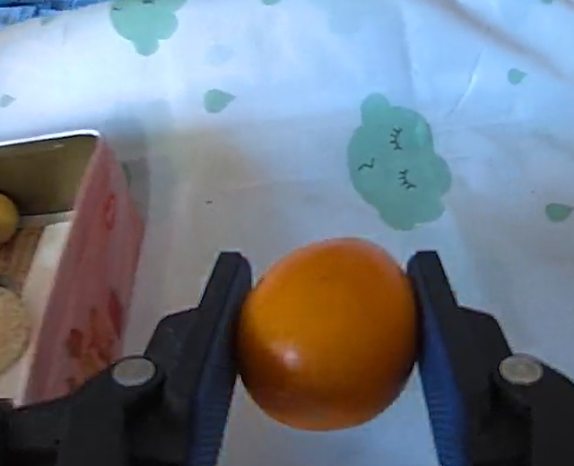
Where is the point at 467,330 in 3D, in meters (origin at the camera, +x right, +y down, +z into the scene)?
(0.031, 0.018, 0.092)

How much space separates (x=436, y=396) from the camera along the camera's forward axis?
9.0 cm

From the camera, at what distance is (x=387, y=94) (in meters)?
0.252

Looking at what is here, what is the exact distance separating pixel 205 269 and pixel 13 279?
0.302 feet

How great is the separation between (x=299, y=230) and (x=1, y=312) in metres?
0.125

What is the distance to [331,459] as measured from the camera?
0.159 m

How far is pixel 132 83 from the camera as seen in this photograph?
264 mm

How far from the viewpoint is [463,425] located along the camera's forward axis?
0.246 ft

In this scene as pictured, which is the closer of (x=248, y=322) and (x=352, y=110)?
(x=248, y=322)

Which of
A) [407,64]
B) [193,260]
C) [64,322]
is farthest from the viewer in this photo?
[407,64]

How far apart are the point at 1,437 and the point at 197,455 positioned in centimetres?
3.1

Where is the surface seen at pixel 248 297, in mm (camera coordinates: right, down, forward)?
(-8, 13, 108)

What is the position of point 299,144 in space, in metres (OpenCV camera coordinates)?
(0.006, -0.041, 0.254)

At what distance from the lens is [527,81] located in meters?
0.238

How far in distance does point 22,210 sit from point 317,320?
21.1 centimetres

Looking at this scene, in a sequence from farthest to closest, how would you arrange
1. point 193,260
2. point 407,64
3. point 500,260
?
point 407,64 → point 193,260 → point 500,260

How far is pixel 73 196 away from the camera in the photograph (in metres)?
0.247

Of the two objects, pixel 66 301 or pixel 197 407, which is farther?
pixel 66 301

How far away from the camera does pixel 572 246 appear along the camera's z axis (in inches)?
7.77

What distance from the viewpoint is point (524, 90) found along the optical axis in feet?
0.785

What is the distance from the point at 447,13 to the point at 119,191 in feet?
0.581

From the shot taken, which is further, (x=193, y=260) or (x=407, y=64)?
(x=407, y=64)

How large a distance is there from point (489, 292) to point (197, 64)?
0.173m
